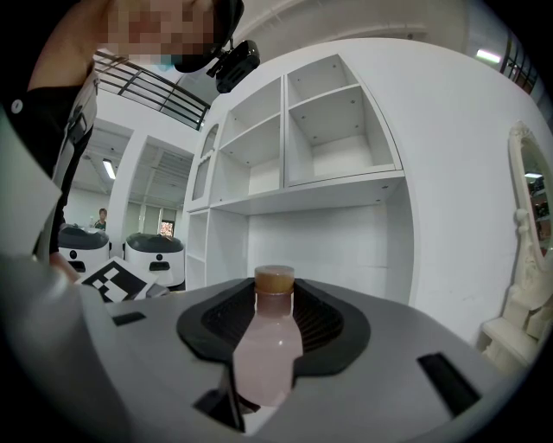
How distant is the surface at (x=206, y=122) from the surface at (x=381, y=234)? About 2.443 m
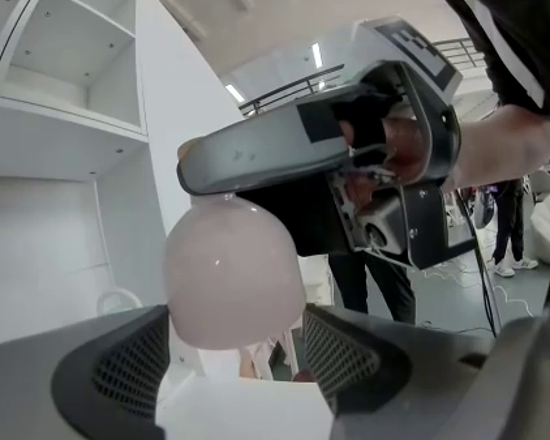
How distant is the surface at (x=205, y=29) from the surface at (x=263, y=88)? About 1.918 m
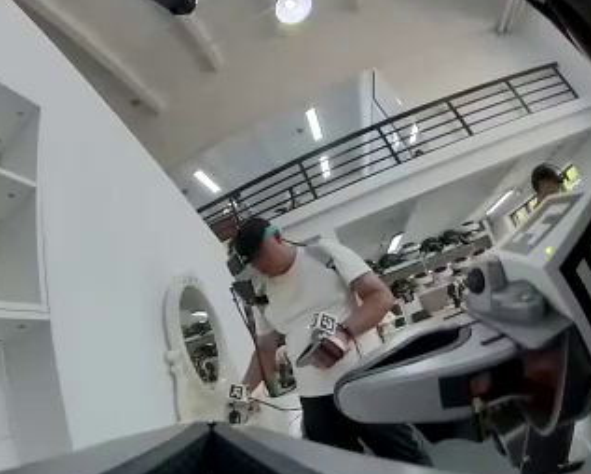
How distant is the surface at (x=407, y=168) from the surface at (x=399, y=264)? About 1.343 m
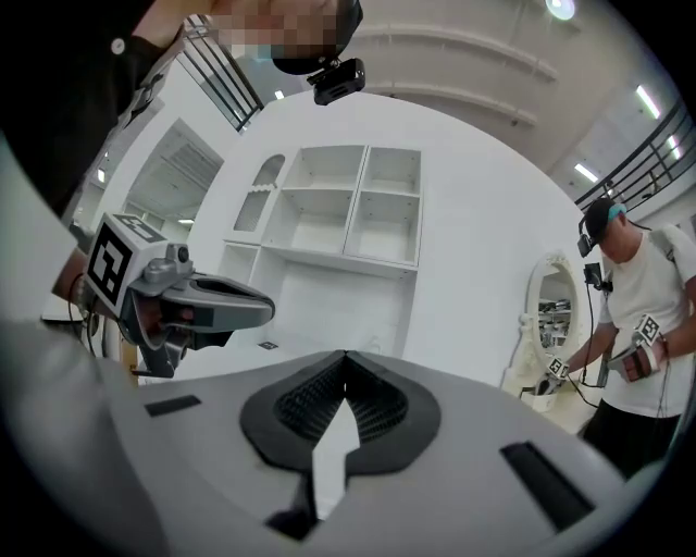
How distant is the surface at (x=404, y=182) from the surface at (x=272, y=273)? About 0.956 m
